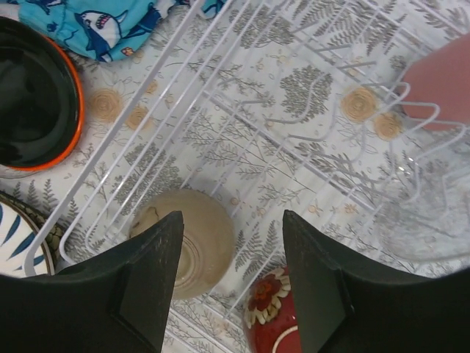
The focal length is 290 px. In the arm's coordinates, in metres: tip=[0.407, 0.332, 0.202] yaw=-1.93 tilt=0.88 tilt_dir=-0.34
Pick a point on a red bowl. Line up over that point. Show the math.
Red bowl: at (269, 318)
Where the gripper would land: (239, 197)
Gap right in the picture ≈ 0.029 m
Gap up in the picture ≈ -0.105 m
Picture right, in the arm's axes = (cos(yaw), sin(yaw)) = (cos(-1.93), sin(-1.93)) = (-0.352, -0.936)
Picture up, in the arm's axes = (-sin(yaw), cos(yaw)) = (0.936, -0.352)
Move = gap right × picture right + gap up × picture up = 0.029 × (-0.352, -0.936) + (-0.105) × (0.936, -0.352) = (-0.108, 0.010) m
Target = tip + move = (0.407, 0.332) + (-0.108, 0.010) = (0.299, 0.342) m
Length of the move = √((-0.108)² + 0.010²) = 0.108 m
Lined up to begin with (within 0.02 m)? 0.108 ≥ 0.02, so no
